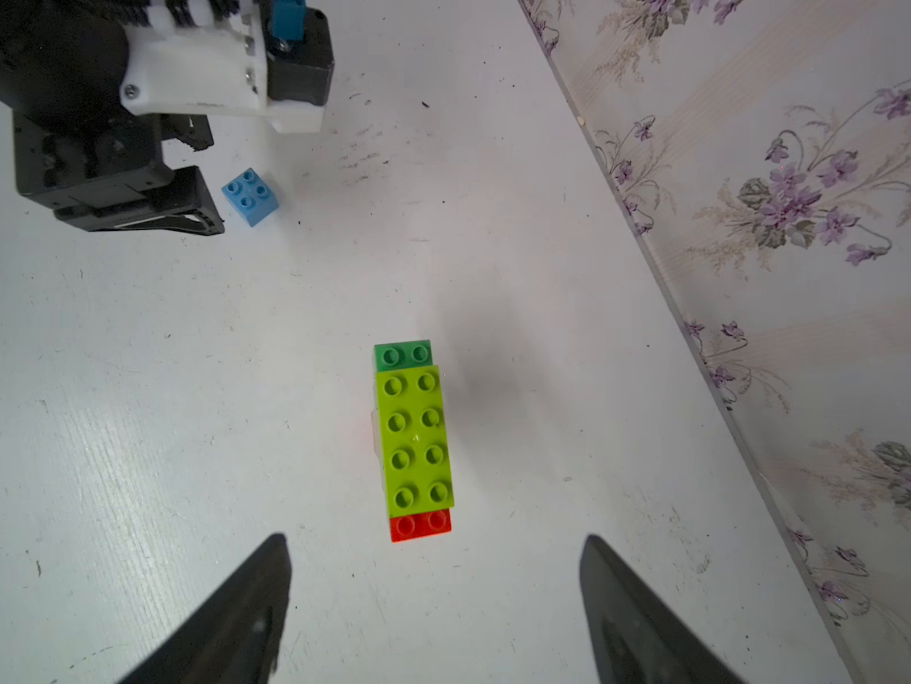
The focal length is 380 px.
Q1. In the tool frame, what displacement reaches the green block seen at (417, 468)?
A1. 0.006 m left, then 0.044 m down, then 0.075 m forward

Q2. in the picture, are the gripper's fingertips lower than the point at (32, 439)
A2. yes

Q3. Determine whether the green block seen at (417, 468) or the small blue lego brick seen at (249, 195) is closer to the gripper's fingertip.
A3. closer: the green block

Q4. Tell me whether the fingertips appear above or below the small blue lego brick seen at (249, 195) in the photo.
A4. below

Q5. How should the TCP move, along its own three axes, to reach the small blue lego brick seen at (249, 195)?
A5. 0.156 m left, then 0.044 m up, then 0.283 m forward

